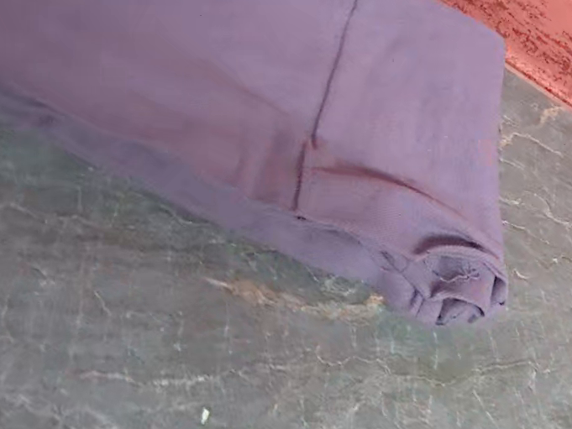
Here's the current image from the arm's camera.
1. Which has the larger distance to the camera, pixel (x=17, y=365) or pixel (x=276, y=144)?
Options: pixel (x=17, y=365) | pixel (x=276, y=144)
pixel (x=276, y=144)
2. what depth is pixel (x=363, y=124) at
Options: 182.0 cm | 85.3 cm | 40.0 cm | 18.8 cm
40.0 cm
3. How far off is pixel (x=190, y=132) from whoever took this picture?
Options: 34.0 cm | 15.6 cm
34.0 cm
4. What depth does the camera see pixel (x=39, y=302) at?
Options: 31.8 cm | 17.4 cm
31.8 cm
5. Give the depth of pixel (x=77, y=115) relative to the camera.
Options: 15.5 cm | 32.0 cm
32.0 cm
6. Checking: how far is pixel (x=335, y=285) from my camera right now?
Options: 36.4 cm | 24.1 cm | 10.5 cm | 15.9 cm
36.4 cm
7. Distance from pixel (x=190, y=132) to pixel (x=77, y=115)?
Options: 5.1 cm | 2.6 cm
5.1 cm
